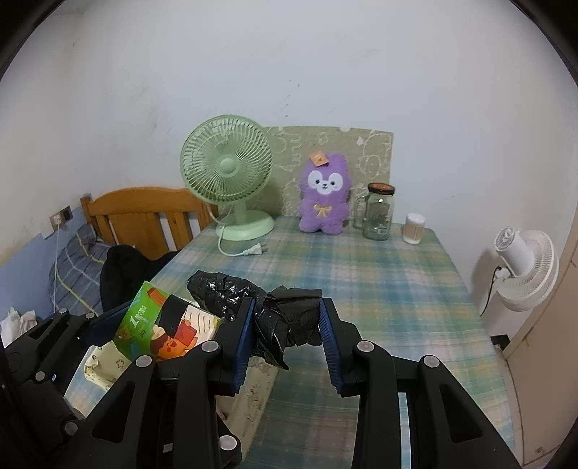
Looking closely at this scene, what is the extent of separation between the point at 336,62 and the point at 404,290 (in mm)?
591

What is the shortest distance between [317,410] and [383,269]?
32.5cm

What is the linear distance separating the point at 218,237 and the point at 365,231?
399 millimetres

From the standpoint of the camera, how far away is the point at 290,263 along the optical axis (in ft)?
1.593

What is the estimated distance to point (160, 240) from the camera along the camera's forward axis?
2.816ft

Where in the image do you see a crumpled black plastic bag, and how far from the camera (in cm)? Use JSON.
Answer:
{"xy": [285, 321], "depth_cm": 10.6}

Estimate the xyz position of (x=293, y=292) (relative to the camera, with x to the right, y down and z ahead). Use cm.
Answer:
(0.4, 2.4, 12.2)

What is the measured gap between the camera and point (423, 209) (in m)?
0.589

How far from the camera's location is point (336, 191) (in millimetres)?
547

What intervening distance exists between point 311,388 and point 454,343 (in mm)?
243

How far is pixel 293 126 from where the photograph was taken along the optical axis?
0.558 metres

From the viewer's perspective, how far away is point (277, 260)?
0.497 m

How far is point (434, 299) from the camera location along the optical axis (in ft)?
1.160

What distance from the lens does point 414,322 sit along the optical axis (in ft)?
1.039

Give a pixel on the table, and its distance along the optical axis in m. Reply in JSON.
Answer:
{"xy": [379, 281], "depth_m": 0.415}

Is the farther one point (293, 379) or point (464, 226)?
point (464, 226)

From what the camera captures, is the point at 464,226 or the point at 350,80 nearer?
the point at 350,80

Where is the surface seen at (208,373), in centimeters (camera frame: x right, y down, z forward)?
(-2.8, 4.4, 6.6)

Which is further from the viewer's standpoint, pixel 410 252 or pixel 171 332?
pixel 410 252
